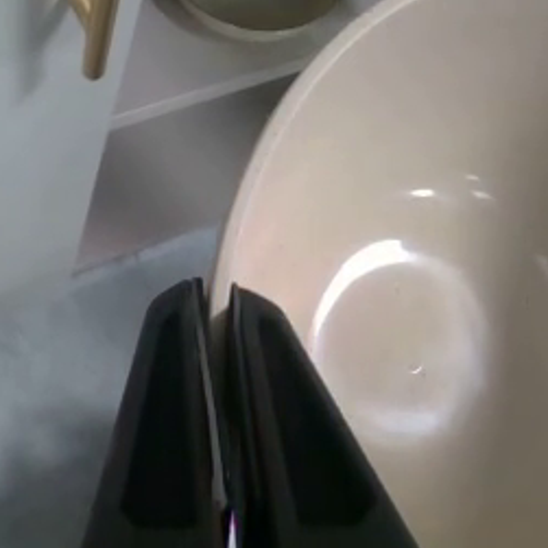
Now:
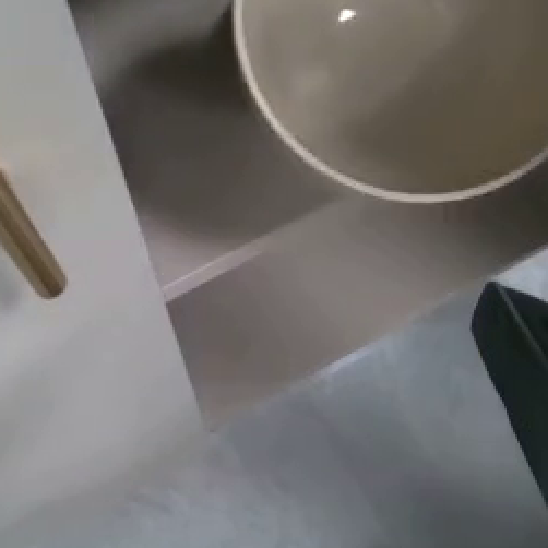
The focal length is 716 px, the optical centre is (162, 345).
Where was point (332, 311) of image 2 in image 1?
[174, 194]
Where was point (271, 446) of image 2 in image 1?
[108, 303]
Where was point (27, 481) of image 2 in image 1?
out of view
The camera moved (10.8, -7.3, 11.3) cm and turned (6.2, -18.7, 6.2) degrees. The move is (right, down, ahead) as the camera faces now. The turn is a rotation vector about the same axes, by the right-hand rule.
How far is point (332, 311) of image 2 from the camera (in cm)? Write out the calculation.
Same point in image 1: (174, 194)
Lens distortion: small
With the camera's turn undone = (174, 194) rotated by (-6.2, 18.7, -6.2) degrees = (402, 254)
Shift in x = 402 − 332 = 70 px
Pixels from centre = 402 − 162 = 240 px
Depth = (focal length × move right − pixels from centre × move ahead) ÷ shift = (716 × 10.8 − 240 × 11.3) ÷ 70 = (7732.8 − 2712) ÷ 70 = 5020.8 ÷ 70 = 71.7 cm
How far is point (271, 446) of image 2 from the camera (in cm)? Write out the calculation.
Same point in image 1: (108, 303)
Lens distortion: small
With the camera's turn undone = (108, 303) rotated by (-6.2, 18.7, -6.2) degrees = (345, 374)
Shift in x = 345 − 271 = 74 px
Pixels from centre = 345 − 162 = 183 px
Depth = (focal length × move right − pixels from centre × move ahead) ÷ shift = (716 × 10.8 − 183 × 11.3) ÷ 74 = (7732.8 − 2067.9) ÷ 74 = 5664.9 ÷ 74 = 76.6 cm
